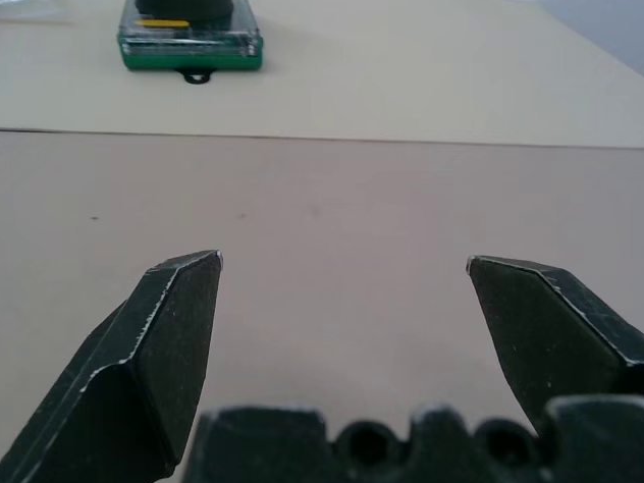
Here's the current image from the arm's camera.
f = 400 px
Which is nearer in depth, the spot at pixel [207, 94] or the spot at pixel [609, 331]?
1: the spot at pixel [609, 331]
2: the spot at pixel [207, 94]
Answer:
1: the spot at pixel [609, 331]
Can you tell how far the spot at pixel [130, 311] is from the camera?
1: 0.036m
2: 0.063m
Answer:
2: 0.063m
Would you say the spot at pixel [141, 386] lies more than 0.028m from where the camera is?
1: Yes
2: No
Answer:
1: Yes
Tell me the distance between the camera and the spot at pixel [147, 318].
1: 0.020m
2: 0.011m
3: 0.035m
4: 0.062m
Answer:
4: 0.062m
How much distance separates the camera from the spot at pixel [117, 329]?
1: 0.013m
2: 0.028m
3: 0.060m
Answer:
3: 0.060m
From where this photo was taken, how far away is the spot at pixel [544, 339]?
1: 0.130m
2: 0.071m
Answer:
2: 0.071m
